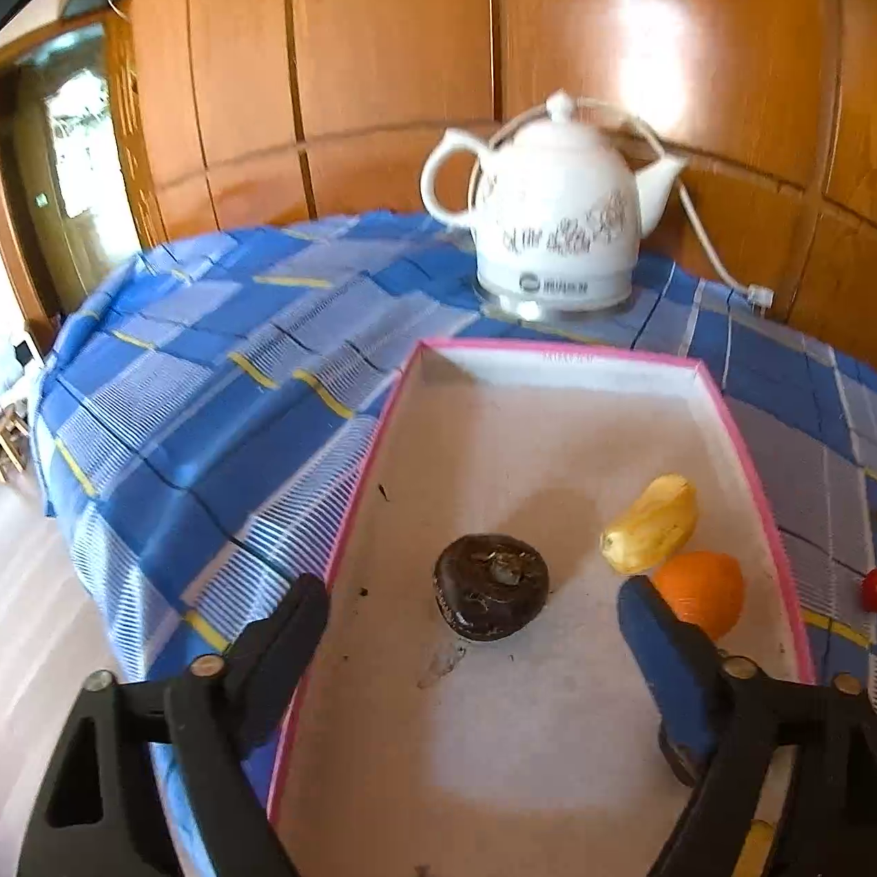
Question: With the dark brown fruit seen at 488,579 as reference, select right or left: where is the orange fruit seen at 699,585 in the image?
[1] left
[2] right
Answer: 2

Question: Seen from the wrist camera, is moving the white kettle toward the orange fruit seen at 699,585 a move to the right or to the left?
[1] right
[2] left
Answer: 1

Question: Does the dark brown fruit seen at 488,579 have a width below 5.6 cm?
[1] Yes
[2] No
Answer: 1

Question: Okay, so there's the orange fruit seen at 699,585. Is the white kettle closer to the camera than that, or farther?
[1] closer
[2] farther
Answer: 2

Question: Image-space vertical direction of the dark brown fruit seen at 488,579 relative to the white kettle: up or down?
[1] down
[2] up
Answer: 1

